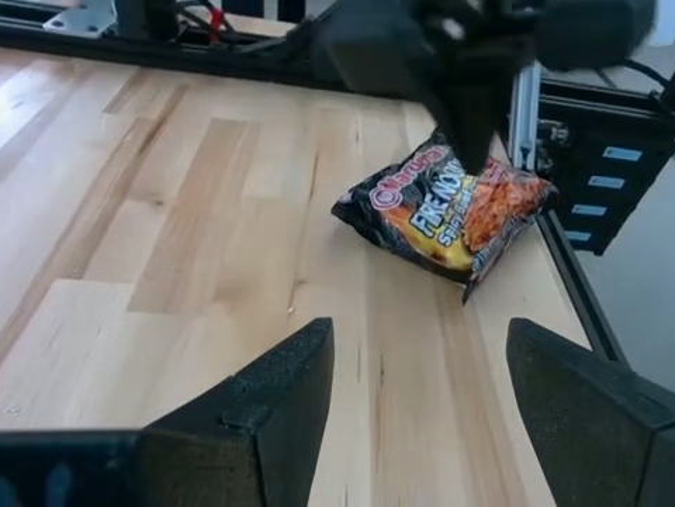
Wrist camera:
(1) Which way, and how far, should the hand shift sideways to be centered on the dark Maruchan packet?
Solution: right: 31 mm
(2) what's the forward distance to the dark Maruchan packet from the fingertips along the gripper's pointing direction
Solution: 197 mm
